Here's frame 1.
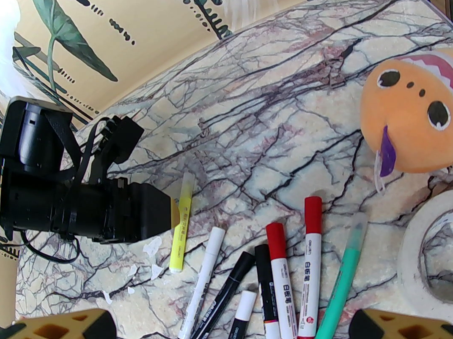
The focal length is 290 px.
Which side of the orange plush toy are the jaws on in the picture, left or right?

left

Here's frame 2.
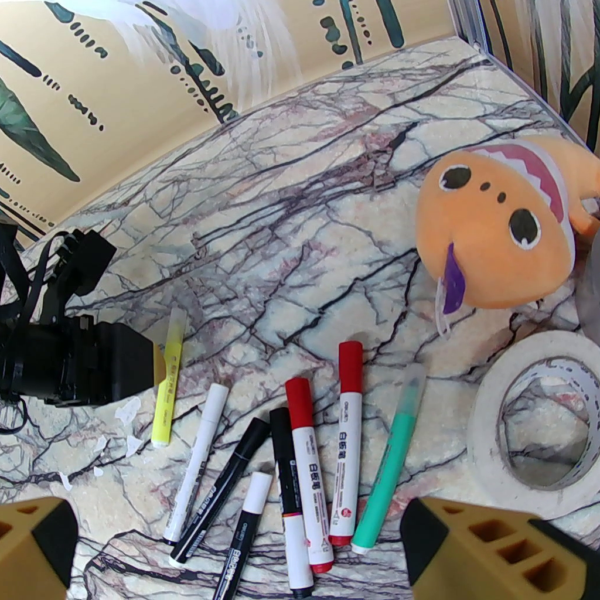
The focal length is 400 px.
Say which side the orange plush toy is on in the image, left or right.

right

